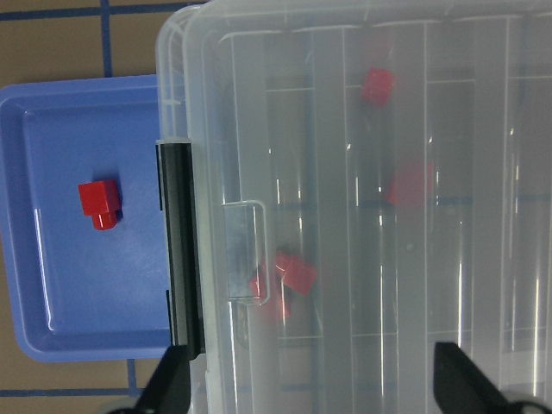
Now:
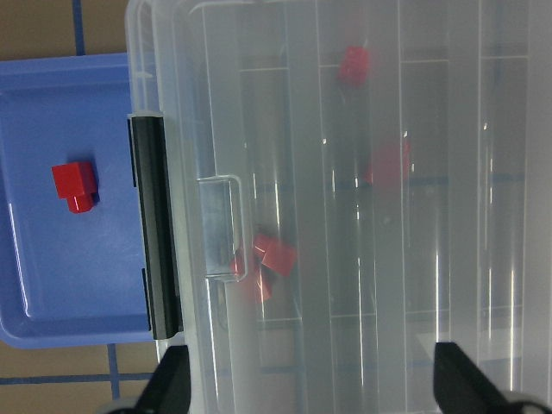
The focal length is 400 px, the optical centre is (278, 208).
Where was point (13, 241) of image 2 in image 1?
[38, 256]
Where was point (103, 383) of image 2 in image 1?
[121, 397]
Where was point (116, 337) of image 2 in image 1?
[136, 353]
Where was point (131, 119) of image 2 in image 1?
[159, 145]
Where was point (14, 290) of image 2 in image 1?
[38, 303]
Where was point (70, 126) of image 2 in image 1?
[96, 144]
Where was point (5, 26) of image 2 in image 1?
[37, 48]
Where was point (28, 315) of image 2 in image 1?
[50, 328]
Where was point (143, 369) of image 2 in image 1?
hidden
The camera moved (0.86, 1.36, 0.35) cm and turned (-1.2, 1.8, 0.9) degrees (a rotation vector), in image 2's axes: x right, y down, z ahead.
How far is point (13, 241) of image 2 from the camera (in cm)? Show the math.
In image 1: (38, 256)
Lens distortion: small
Without the rotation = (38, 256) rotated by (1.2, -1.8, -0.9) degrees = (22, 252)
Shift in y = 252 − 241 = 11 px
Pixels from centre = 252 − 208 = 44 px
Depth = (focal length × move down − pixels from centre × move ahead) / shift = (400 × 1.36 − 44 × 0.35) / 11 = (544 − 15.4) / 11 = 528.6 / 11 = 48.1 cm
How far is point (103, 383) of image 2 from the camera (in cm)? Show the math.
In image 1: (121, 397)
Lens distortion: small
Without the rotation = (121, 397) rotated by (1.2, -1.8, -0.9) degrees = (111, 392)
Shift in y = 392 − 383 = 9 px, too small to triangulate
Estimated depth ≈ 50.6 cm
